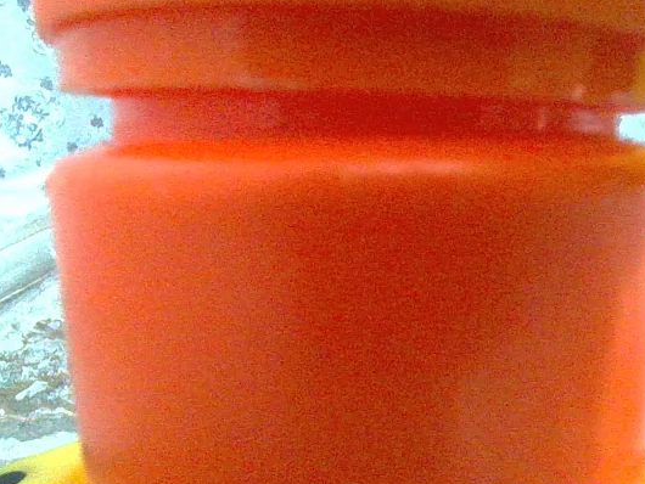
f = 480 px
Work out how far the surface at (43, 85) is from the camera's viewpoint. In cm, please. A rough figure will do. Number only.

42

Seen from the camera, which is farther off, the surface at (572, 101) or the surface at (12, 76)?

surface at (12, 76)

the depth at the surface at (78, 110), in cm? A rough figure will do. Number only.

45

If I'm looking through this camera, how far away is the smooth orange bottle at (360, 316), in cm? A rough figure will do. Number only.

4

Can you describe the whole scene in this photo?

A smooth, glossy orange object with a rounded body, a narrower groove and a wider rim above it fills most of the view. Behind it on the left is a pale, overexposed background with some dark speckled patterns. A bit of something yellow with a dark spot shows in the bottom left corner.

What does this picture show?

It shows a grainy close-up of a smooth orange container-like object in front of a bright, patterned background.

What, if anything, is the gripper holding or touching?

Can't tell; no gripper is clearly visible

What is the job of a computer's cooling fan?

It moves air through the computer to carry heat away from its parts.

